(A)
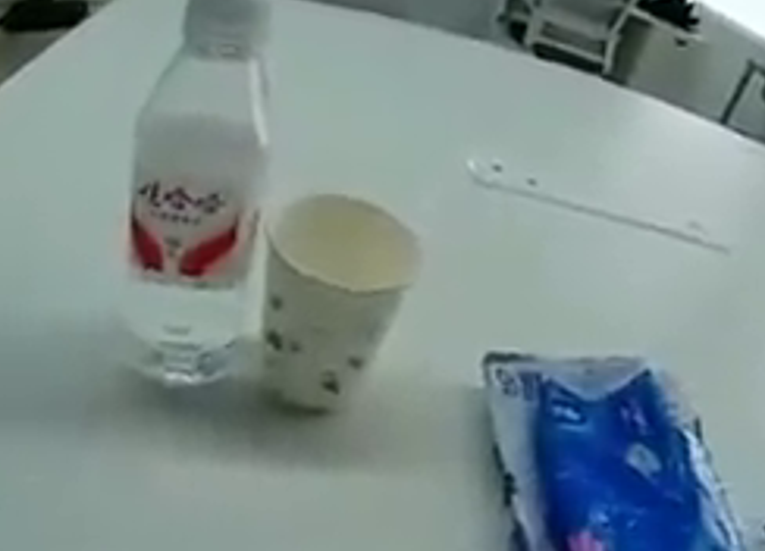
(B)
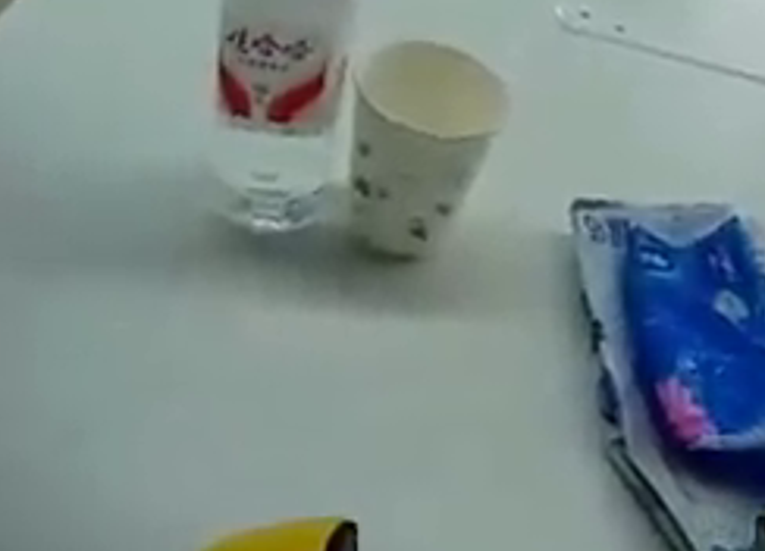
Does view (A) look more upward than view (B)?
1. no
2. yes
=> 2
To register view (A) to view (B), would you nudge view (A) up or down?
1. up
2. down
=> 1
